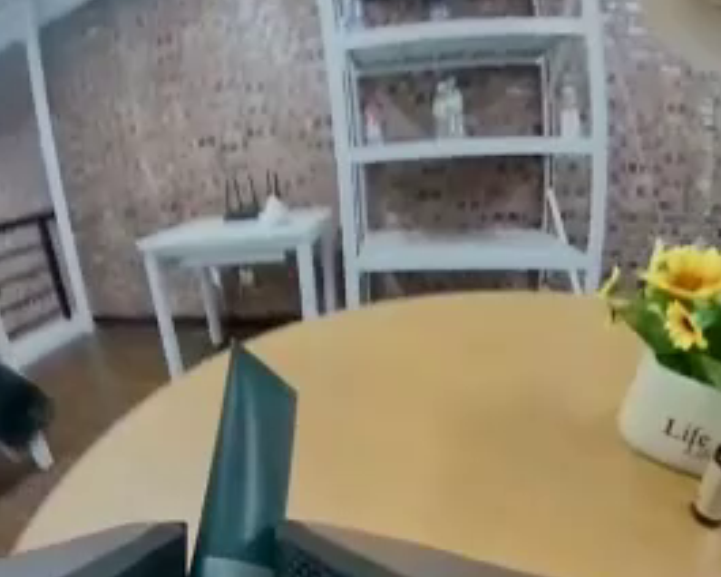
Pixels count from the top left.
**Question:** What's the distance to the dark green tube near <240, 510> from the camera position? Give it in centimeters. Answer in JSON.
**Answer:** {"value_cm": 10.0}

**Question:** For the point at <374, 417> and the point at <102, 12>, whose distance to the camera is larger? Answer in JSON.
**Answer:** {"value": "point at <102, 12>"}

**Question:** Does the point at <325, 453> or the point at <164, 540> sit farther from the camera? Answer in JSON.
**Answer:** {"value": "point at <325, 453>"}

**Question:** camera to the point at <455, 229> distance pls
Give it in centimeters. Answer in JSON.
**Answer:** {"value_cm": 224.9}

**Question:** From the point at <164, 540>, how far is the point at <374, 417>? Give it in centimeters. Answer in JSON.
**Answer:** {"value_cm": 35.3}

